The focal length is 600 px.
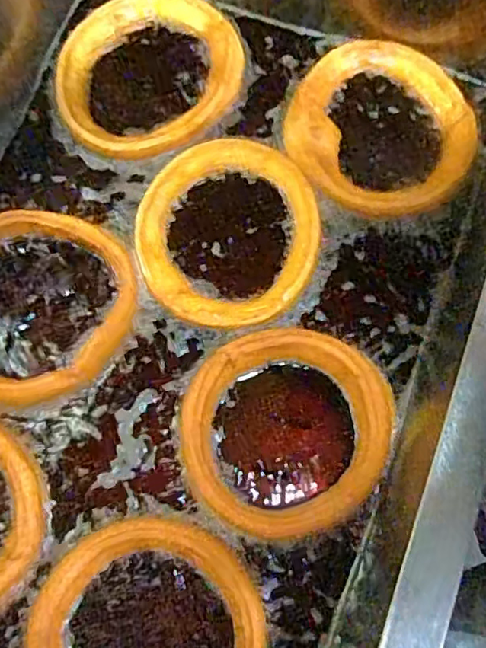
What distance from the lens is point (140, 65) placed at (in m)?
0.690

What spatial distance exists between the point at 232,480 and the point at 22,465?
0.182 meters

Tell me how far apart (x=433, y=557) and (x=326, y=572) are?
4.61 inches

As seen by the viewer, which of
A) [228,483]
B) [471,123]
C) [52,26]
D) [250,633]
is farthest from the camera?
[52,26]

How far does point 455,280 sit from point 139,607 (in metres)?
0.429

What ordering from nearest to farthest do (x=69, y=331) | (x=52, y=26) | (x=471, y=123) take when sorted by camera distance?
(x=69, y=331) → (x=471, y=123) → (x=52, y=26)

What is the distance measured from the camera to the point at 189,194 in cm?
62.2

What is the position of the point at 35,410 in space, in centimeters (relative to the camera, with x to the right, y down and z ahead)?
(-19.0, 8.1, 54.6)

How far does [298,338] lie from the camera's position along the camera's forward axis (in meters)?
0.550

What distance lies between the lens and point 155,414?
54.3cm

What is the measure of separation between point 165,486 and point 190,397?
0.275 feet

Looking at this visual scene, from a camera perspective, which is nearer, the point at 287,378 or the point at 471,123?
the point at 287,378

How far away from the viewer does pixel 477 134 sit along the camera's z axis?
64.8 centimetres

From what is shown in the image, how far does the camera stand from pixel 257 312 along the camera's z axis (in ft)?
1.873

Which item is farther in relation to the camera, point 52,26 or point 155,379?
point 52,26

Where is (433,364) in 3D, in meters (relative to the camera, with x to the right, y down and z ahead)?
(0.180, 0.039, 0.557)

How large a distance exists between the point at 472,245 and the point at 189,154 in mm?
297

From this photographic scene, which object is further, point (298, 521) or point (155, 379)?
point (155, 379)

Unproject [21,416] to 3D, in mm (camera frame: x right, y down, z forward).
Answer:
(-202, 86, 544)

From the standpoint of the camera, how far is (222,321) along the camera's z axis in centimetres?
56.7

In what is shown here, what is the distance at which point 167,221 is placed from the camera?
611mm

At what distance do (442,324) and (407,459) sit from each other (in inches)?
5.52

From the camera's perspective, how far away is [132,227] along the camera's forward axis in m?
0.605
